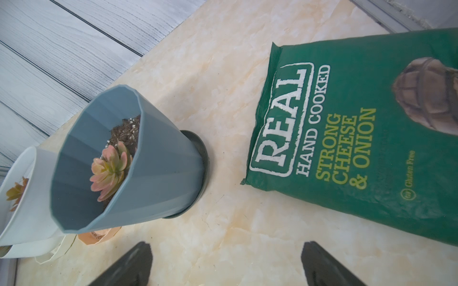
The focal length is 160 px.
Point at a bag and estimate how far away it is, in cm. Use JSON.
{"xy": [353, 145], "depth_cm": 14.4}
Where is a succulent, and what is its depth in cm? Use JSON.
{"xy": [110, 167], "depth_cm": 16.7}
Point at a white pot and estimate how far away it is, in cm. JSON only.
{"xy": [40, 228], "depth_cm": 20.8}
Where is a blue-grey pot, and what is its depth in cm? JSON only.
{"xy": [159, 189], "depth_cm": 15.3}
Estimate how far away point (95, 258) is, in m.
0.283
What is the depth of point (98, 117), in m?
0.195
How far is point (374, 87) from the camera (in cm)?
15.1
